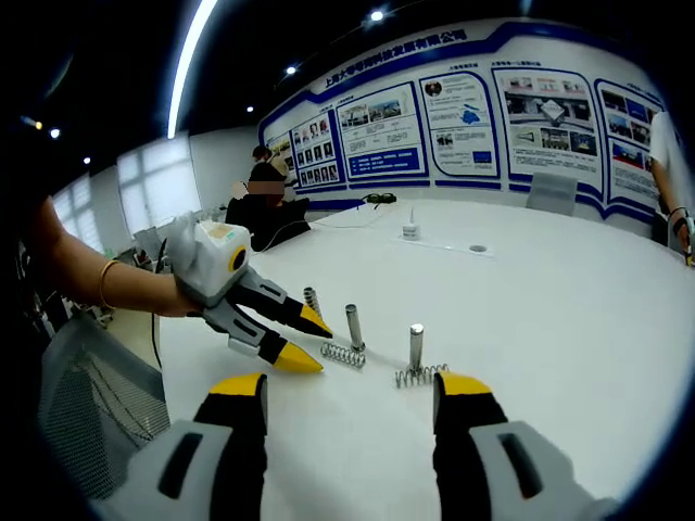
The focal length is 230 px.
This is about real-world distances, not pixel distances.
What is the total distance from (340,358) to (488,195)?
7.120 ft

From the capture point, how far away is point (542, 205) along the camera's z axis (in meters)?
1.143

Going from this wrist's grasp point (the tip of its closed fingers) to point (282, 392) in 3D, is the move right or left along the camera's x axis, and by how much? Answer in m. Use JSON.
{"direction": "left", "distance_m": 0.075}

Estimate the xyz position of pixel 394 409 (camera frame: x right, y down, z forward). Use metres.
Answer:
(0.038, 0.124, 0.171)

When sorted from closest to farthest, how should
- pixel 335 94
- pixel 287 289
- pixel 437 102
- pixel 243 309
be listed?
pixel 243 309 < pixel 287 289 < pixel 437 102 < pixel 335 94

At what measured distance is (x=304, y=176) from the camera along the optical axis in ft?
11.719

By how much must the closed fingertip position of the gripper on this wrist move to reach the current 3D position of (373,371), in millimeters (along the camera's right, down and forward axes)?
(18, 45, 92)

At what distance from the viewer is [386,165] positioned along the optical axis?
8.062ft

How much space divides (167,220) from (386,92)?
13.837ft

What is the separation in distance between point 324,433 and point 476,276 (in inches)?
13.07

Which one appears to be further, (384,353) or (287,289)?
(287,289)

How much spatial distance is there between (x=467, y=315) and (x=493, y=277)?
122 mm

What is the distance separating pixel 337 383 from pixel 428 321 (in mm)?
138

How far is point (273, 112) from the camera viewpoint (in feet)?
11.225

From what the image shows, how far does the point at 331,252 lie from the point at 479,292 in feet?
1.195

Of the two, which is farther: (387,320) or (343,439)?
(387,320)

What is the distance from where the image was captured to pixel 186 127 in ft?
9.755

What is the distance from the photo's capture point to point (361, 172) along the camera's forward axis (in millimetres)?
2761

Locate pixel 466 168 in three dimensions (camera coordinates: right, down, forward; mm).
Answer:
(1092, -950, 1827)

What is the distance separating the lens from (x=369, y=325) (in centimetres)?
28.9

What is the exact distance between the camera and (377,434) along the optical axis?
0.150 meters

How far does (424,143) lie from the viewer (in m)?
2.009

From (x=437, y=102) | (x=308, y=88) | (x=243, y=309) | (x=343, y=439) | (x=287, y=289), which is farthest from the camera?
(x=308, y=88)

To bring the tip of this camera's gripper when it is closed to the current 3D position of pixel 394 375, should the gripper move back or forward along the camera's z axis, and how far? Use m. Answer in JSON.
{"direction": "forward", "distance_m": 0.083}

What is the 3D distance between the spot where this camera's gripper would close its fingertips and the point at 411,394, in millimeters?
94

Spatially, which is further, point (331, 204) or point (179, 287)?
point (331, 204)

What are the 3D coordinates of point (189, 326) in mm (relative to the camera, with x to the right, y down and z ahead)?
(-301, 107, 337)
